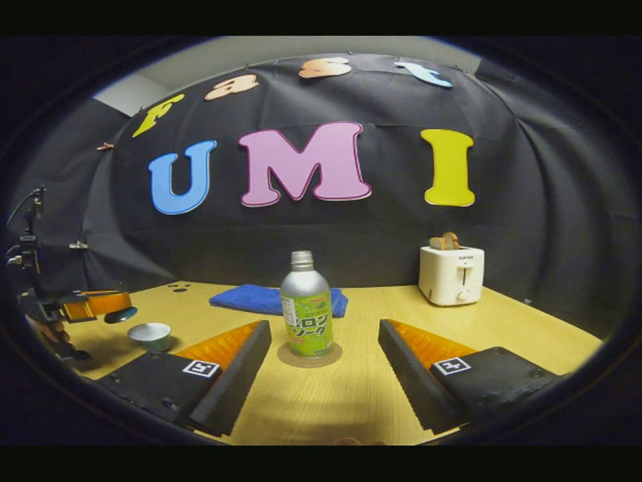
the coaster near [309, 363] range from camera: 235 millimetres
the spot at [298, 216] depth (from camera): 541 millimetres
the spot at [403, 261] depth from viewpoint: 553 millimetres
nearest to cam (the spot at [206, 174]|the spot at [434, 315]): the spot at [434, 315]
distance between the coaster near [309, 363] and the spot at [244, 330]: 174 millimetres
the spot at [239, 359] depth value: 78 millimetres
